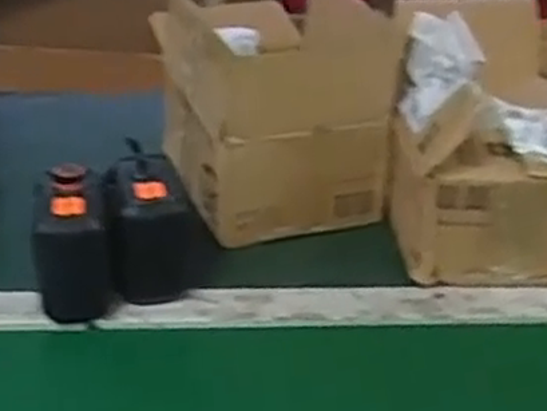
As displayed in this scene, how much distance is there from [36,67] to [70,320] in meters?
1.534

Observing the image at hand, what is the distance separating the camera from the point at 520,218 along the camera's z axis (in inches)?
28.91

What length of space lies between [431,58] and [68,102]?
477 millimetres

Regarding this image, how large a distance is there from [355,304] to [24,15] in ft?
5.174

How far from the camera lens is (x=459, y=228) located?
74.4 cm

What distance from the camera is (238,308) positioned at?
0.740 m

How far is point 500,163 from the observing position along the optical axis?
72.7 centimetres

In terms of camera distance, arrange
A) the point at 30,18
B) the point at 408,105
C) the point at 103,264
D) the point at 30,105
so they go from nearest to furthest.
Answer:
the point at 103,264 < the point at 408,105 < the point at 30,105 < the point at 30,18

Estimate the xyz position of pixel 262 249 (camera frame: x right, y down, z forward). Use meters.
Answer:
(-0.009, 0.038, 0.832)

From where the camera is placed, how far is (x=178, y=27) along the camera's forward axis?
33.94 inches

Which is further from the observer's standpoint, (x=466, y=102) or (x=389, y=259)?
(x=389, y=259)

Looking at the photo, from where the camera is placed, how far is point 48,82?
2158mm

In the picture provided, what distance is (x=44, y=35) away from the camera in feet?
6.990

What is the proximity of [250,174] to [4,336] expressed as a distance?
0.773ft

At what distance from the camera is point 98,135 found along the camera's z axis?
1.092 m

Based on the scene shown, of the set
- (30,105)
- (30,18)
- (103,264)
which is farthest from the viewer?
(30,18)

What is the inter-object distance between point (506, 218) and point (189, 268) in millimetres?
263

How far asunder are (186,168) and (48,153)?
272 mm

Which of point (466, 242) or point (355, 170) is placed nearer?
point (466, 242)

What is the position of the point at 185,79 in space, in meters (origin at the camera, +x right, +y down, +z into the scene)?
(-0.078, -0.111, 0.847)

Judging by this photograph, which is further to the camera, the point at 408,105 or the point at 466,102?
the point at 408,105

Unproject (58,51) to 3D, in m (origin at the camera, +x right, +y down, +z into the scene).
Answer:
(-0.480, -0.343, 2.139)

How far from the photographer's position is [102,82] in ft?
7.065
